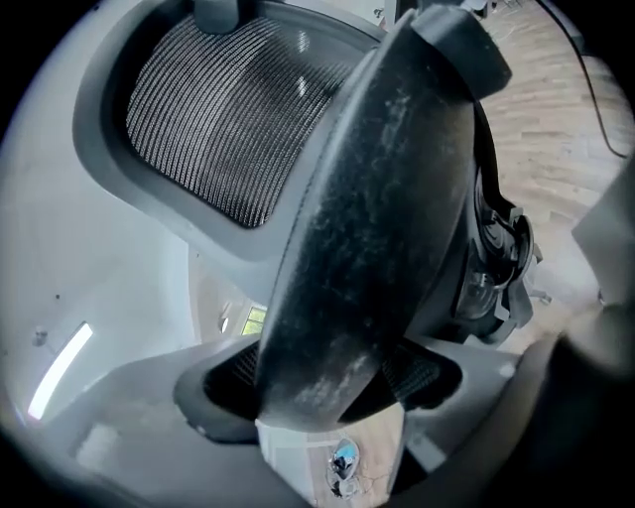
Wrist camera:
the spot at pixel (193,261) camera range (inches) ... 66.1
